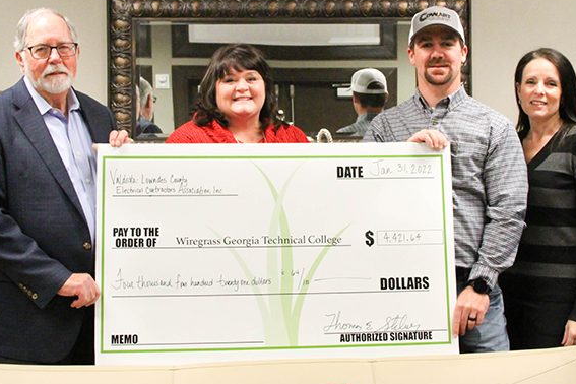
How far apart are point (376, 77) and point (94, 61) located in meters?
1.33

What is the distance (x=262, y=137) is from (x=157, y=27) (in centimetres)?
126

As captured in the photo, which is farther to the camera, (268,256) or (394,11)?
(394,11)

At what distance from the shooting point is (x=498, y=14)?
2.87 metres

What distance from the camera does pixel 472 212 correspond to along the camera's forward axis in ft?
5.68

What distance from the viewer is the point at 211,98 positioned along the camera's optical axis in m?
1.82

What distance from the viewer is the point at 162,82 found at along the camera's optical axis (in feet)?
9.28

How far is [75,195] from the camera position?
66.9 inches

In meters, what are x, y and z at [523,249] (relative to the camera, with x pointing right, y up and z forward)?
(0.74, -0.18, 1.86)

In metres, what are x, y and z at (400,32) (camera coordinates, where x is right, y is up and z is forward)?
(0.54, 0.77, 2.85)

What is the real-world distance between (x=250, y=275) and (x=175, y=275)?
0.21m

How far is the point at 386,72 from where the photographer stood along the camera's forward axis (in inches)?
112

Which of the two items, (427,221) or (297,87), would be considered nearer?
(427,221)

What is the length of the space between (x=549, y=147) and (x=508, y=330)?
60cm

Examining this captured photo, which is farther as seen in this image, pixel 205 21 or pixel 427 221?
pixel 205 21

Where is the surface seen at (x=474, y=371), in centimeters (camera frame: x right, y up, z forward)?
(50, -48, 162)

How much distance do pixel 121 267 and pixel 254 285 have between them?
0.37 metres

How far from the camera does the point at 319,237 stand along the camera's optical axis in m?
1.69

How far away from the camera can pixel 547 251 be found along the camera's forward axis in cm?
182

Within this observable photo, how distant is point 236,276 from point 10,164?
0.69 meters

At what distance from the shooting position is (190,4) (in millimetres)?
2817
